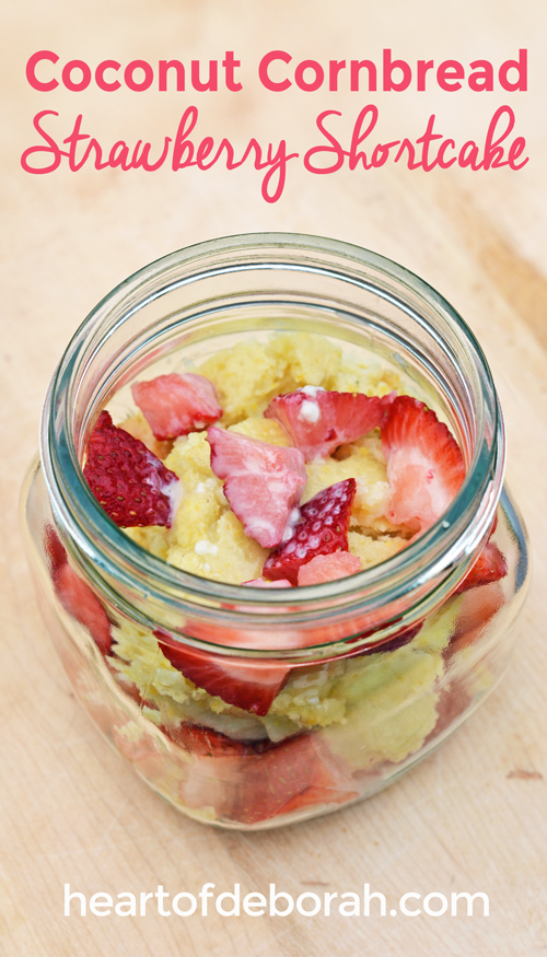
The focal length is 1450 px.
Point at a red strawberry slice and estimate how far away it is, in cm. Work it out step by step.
Pixel: (262, 775)
Edge pixels: (194, 773), (353, 782)
Apparent span = √((353 − 194)² + (782 − 773)²) = 159 px
True span ≈ 3.1 cm
Distance = focal length × true span ÷ apparent span = 1450 × 3.1 ÷ 159 = 28.3 cm
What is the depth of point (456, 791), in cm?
30.7
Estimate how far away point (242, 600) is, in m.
0.243
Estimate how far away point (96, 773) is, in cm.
30.9
